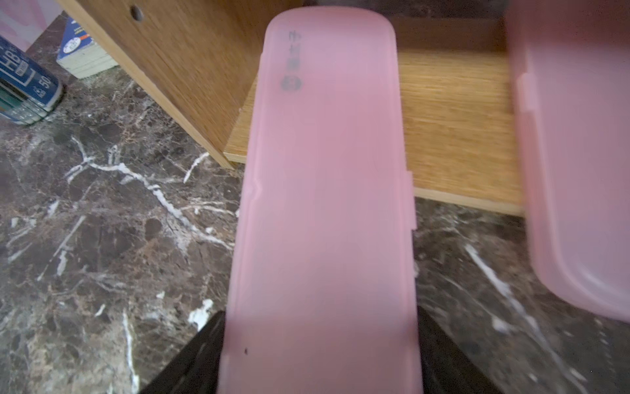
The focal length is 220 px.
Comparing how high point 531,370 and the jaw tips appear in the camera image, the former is lower.
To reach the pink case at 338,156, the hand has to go right.
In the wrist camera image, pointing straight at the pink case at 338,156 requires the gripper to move up.
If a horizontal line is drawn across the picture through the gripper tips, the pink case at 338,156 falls above it.
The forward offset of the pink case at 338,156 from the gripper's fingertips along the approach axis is 0.032 m.
